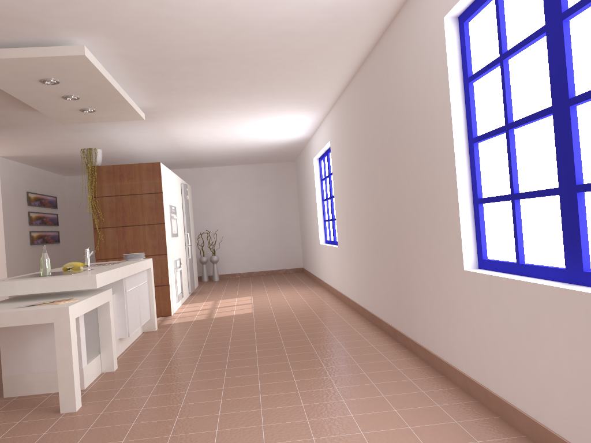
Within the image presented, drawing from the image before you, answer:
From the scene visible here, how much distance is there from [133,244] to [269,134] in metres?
2.73

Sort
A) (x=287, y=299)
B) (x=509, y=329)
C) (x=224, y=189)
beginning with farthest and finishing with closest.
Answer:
(x=224, y=189)
(x=287, y=299)
(x=509, y=329)

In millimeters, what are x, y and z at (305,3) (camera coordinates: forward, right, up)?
(3397, 67, 1446)

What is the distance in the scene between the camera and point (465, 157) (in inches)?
114

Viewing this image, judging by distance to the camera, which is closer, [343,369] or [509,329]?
[509,329]

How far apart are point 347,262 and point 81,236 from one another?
7146mm

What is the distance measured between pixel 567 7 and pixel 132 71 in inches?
140

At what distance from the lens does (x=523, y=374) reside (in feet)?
7.61

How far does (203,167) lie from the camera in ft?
37.3

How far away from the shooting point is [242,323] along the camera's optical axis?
18.6 ft

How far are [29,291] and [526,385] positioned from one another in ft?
10.4

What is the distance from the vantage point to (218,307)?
7.03 m

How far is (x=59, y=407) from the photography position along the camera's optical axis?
324cm

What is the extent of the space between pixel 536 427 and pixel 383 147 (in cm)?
260

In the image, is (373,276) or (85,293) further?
(373,276)

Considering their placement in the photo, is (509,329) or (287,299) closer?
(509,329)

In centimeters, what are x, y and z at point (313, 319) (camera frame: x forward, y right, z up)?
(561, 19, -107)

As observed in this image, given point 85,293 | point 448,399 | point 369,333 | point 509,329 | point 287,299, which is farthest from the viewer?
point 287,299

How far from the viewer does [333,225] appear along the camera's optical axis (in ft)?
25.1

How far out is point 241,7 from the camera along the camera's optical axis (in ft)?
11.1

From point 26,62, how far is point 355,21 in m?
2.41

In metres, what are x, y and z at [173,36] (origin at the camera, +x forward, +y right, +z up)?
(3.77, -0.90, 1.37)

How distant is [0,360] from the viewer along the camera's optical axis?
4754mm
